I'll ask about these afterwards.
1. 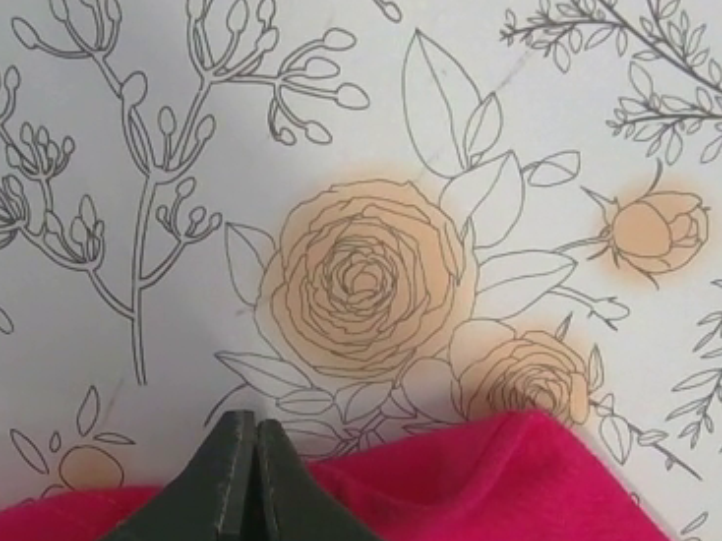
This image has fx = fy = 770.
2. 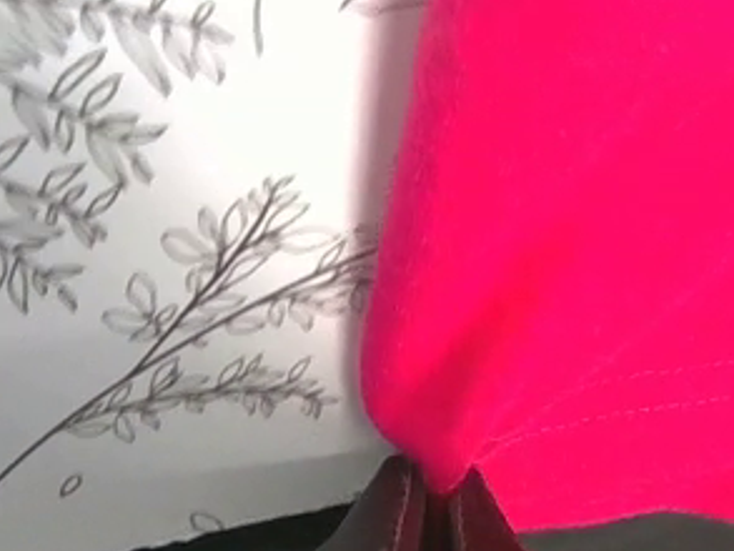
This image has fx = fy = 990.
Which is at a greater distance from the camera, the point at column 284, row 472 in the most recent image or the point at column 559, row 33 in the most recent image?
The point at column 284, row 472 in the most recent image.
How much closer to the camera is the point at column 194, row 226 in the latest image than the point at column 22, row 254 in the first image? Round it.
0.02 m.
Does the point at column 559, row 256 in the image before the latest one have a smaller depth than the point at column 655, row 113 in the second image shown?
No.
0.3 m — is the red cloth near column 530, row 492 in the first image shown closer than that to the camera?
Yes.
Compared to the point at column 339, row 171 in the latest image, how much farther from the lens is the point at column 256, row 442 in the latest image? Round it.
0.02 m.
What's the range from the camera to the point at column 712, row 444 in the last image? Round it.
0.16 m.
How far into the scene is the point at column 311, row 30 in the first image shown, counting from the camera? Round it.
0.13 m.
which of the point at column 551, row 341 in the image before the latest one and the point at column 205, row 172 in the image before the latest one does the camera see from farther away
The point at column 551, row 341 in the image before the latest one.
